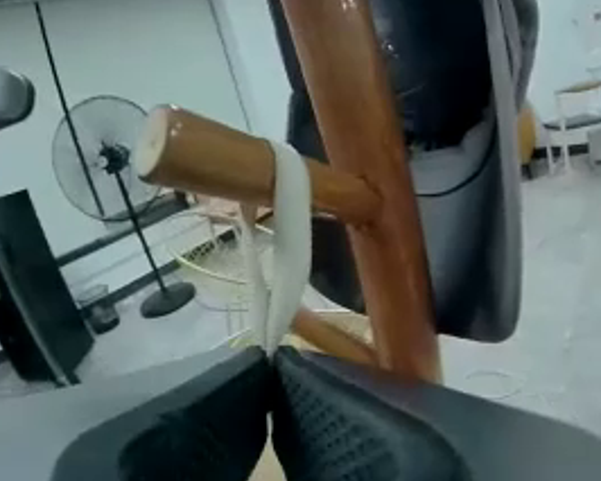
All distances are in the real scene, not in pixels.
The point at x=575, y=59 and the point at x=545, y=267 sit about 2.76 meters from each other.
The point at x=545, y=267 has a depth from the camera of 2.11 meters.
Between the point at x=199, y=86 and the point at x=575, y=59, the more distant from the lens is the point at x=199, y=86.
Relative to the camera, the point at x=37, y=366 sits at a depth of 2.36 meters.
